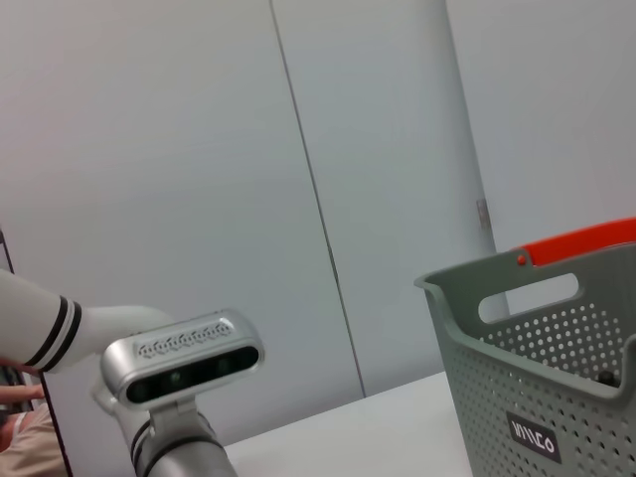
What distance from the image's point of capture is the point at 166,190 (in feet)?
2.626

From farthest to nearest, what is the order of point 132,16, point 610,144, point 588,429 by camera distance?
point 132,16 → point 610,144 → point 588,429

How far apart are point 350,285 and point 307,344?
105mm

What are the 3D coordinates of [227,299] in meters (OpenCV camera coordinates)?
(-0.134, 0.080, 0.828)

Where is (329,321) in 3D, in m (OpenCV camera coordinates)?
(0.008, 0.116, 0.869)

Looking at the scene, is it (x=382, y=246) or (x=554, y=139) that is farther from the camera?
(x=382, y=246)

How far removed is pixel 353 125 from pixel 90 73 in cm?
35.4

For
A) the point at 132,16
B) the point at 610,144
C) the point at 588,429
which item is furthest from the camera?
the point at 132,16

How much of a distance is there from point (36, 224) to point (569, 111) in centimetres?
66.4

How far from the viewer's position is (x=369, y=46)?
86.8 centimetres

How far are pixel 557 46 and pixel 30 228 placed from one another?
677 mm

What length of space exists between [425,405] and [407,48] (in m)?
0.505

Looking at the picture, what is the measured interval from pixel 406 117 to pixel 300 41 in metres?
0.188

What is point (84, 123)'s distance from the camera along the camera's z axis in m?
0.770

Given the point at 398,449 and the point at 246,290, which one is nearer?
the point at 398,449

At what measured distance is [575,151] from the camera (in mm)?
719

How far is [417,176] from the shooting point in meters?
0.897

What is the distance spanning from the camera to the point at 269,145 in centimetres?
83.6

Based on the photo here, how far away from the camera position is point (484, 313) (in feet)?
3.073

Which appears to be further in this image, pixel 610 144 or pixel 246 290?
pixel 246 290

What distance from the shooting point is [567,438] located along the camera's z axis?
14.19 inches

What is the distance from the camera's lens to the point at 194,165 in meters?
0.809

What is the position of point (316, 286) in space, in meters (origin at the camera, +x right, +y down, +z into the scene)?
(-0.011, 0.065, 0.863)
